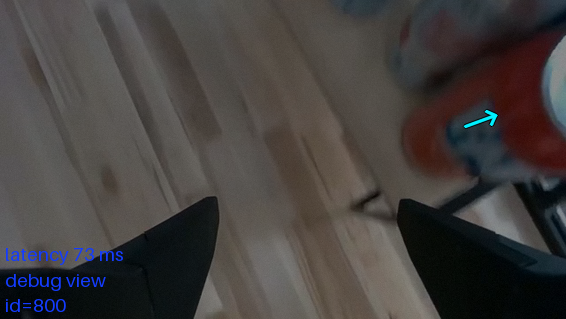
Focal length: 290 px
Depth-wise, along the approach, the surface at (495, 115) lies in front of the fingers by 3.0 centimetres.
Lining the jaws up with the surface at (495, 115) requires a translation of 8.2 centimetres to the right and 3.0 centimetres up.
